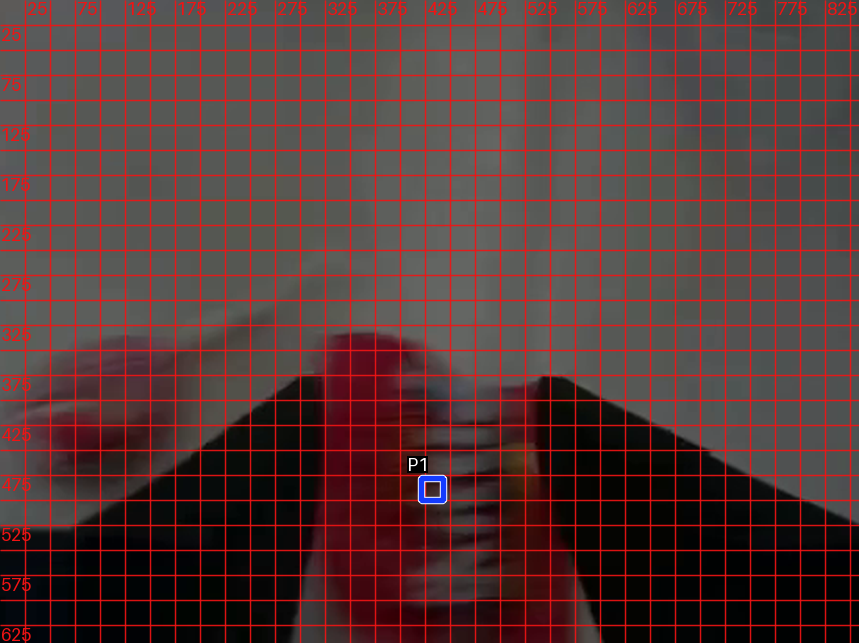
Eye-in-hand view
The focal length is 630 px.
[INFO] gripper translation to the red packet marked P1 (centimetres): left by 0.0; down by 1.9; forward by 0.3
